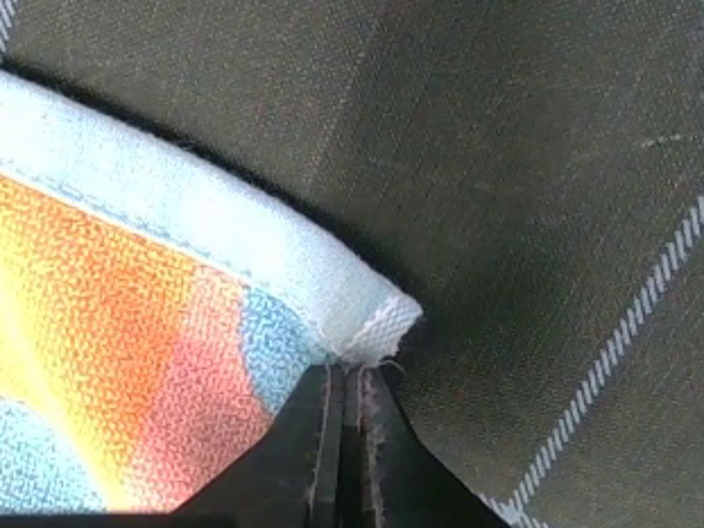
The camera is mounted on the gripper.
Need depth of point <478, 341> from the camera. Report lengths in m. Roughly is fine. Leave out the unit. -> 0.14
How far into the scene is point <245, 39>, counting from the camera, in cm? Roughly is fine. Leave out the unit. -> 13
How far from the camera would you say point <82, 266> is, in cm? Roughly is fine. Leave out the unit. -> 14
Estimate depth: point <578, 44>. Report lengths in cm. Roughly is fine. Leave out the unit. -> 13
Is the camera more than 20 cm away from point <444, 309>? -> no
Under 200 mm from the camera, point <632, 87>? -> yes
